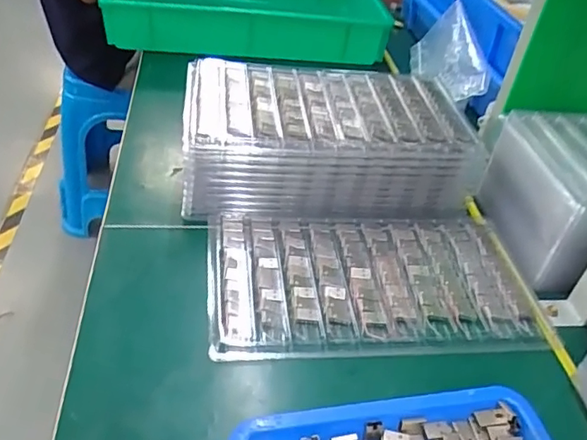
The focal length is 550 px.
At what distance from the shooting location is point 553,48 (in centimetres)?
55.7

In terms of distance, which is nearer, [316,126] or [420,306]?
[420,306]

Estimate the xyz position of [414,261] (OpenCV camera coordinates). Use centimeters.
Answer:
(11.5, 3.9, 52.2)

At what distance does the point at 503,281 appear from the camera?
1.672ft

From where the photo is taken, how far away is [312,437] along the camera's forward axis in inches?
14.13

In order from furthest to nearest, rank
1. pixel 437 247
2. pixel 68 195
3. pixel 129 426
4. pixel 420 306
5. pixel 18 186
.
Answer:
pixel 18 186
pixel 68 195
pixel 437 247
pixel 420 306
pixel 129 426

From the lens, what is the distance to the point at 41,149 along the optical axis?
2.030 metres

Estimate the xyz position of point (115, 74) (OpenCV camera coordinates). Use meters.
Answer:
(-0.413, -0.337, 1.269)

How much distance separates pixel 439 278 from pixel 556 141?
8.72 inches

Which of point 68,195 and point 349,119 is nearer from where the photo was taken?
point 349,119

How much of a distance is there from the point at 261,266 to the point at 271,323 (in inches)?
2.52

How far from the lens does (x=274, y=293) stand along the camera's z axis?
1.553ft

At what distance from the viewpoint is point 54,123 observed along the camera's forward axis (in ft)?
6.512

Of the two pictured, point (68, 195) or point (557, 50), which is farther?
point (68, 195)

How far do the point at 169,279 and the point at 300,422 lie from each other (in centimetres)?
19.9

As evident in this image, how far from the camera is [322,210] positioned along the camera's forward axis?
572 millimetres

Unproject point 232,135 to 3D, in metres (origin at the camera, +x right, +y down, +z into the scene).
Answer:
(-0.057, -0.079, 0.512)

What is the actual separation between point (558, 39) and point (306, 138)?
275 millimetres

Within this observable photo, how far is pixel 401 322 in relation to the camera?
0.462 metres

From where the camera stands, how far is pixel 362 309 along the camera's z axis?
467mm

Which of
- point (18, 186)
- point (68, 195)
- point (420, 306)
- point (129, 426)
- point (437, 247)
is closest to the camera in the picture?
point (129, 426)

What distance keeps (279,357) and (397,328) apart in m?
0.102

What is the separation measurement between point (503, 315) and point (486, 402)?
4.34 inches
